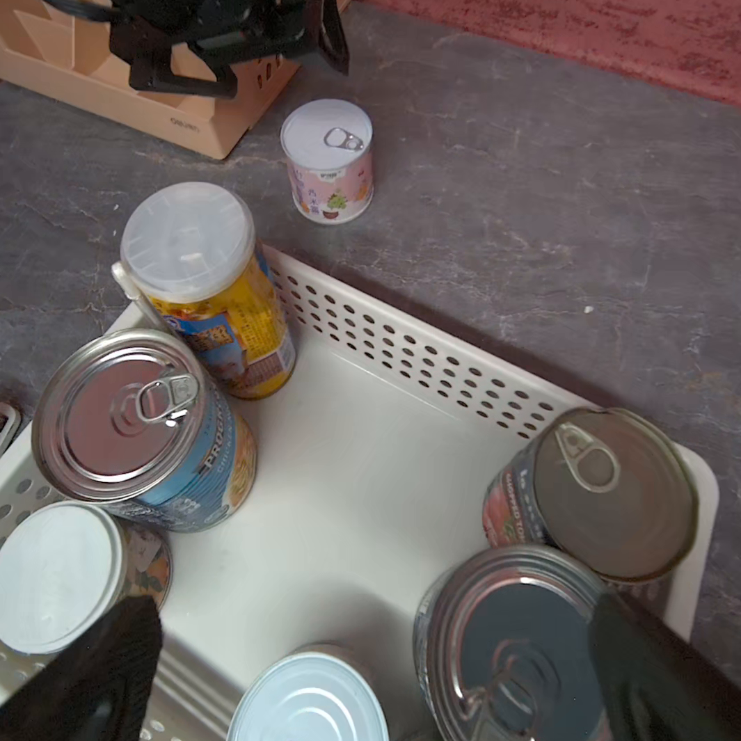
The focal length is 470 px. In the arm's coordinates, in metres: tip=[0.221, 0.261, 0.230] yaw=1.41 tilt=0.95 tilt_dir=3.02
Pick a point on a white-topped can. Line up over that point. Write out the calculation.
White-topped can: at (308, 732)
Going straight down, the gripper lands at: (387, 623)
Error right in the image ~ -0.036 m
Error up in the image ~ -0.041 m
Image right, in the arm's axes = (cos(yaw), sin(yaw)) = (cos(1.41), sin(1.41)) = (0.160, 0.987)
Image up, in the arm's axes = (-sin(yaw), cos(yaw)) = (-0.987, 0.160)
Move = error right * image right + error up * image up = -0.036 * (0.160, 0.987) + (-0.041) * (-0.987, 0.160) = (0.035, -0.042) m
Goal = tip + move = (0.221, 0.261) + (0.035, -0.042) = (0.256, 0.219) m
Distance to move = sqrt(0.035**2 + (-0.042)**2) = 0.055 m
Already lined up (within 0.02 m)? 0.055 >= 0.02, so no
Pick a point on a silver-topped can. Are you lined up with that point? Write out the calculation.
Silver-topped can: at (141, 439)
Going straight down, the gripper lands at: (387, 623)
Error right in the image ~ -0.119 m
Error up in the image ~ 0.074 m
Image right, in the arm's axes = (cos(yaw), sin(yaw)) = (cos(1.41), sin(1.41)) = (0.160, 0.987)
Image up, in the arm's axes = (-sin(yaw), cos(yaw)) = (-0.987, 0.160)
Move = error right * image right + error up * image up = -0.119 * (0.160, 0.987) + 0.074 * (-0.987, 0.160) = (-0.092, -0.106) m
Goal = tip + move = (0.221, 0.261) + (-0.092, -0.106) = (0.129, 0.155) m
Distance to move = sqrt((-0.092)**2 + (-0.106)**2) = 0.140 m
Lined up (within 0.02 m)? 0.140 >= 0.02, so no
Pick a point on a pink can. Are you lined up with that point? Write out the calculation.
Pink can: at (327, 129)
Going straight down, the gripper lands at: (387, 623)
Error right in the image ~ -0.047 m
Error up in the image ~ 0.338 m
Image right, in the arm's axes = (cos(yaw), sin(yaw)) = (cos(1.41), sin(1.41)) = (0.160, 0.987)
Image up, in the arm's axes = (-sin(yaw), cos(yaw)) = (-0.987, 0.160)
Move = error right * image right + error up * image up = -0.047 * (0.160, 0.987) + 0.338 * (-0.987, 0.160) = (-0.341, 0.008) m
Goal = tip + move = (0.221, 0.261) + (-0.341, 0.008) = (-0.120, 0.269) m
Distance to move = sqrt((-0.341)**2 + 0.008**2) = 0.341 m
Lined up (within 0.02 m)? 0.341 >= 0.02, so no
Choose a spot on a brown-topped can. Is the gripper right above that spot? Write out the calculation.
Brown-topped can: at (595, 491)
Going straight down, the gripper lands at: (387, 623)
Error right in the image ~ 0.097 m
Error up in the image ~ 0.051 m
Image right, in the arm's axes = (cos(yaw), sin(yaw)) = (cos(1.41), sin(1.41)) = (0.160, 0.987)
Image up, in the arm's axes = (-sin(yaw), cos(yaw)) = (-0.987, 0.160)
Move = error right * image right + error up * image up = 0.097 * (0.160, 0.987) + 0.051 * (-0.987, 0.160) = (-0.035, 0.104) m
Goal = tip + move = (0.221, 0.261) + (-0.035, 0.104) = (0.186, 0.365) m
Distance to move = sqrt((-0.035)**2 + 0.104**2) = 0.110 m
Lined up (within 0.02 m)? 0.110 >= 0.02, so no
